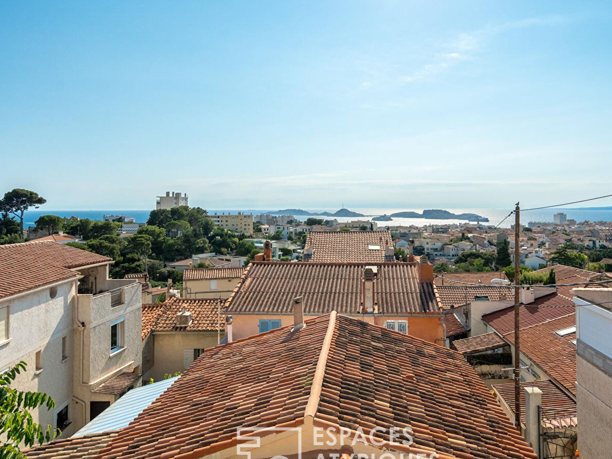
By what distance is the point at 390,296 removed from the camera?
59.6 feet

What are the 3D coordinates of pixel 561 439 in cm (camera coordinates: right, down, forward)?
(746, 613, 1267)

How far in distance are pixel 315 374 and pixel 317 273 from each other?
545 inches

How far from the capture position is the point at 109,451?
679cm

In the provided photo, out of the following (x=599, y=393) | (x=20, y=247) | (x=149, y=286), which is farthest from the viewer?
(x=149, y=286)

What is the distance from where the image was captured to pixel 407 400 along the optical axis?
6983 mm

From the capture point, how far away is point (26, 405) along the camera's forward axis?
4.94 metres

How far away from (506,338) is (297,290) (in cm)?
1046

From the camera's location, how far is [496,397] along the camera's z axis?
15010 mm

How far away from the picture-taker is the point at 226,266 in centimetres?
5949

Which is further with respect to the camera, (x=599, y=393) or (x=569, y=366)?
(x=569, y=366)

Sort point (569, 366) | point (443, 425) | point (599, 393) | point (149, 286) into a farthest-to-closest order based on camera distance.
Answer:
point (149, 286) > point (569, 366) > point (599, 393) > point (443, 425)

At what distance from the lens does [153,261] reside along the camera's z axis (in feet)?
257

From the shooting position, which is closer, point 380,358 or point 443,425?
point 443,425

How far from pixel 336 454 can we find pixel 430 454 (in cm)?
120

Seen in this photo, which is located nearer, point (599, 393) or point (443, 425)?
point (443, 425)

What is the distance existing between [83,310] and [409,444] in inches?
645

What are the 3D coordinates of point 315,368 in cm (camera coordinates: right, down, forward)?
(17, 215, 700)

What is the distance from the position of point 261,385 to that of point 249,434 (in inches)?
75.8

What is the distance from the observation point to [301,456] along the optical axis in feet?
16.7

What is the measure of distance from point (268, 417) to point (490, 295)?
3125cm

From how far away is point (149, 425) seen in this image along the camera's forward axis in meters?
7.27

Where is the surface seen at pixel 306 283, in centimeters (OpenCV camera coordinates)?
(5, 237, 1955)
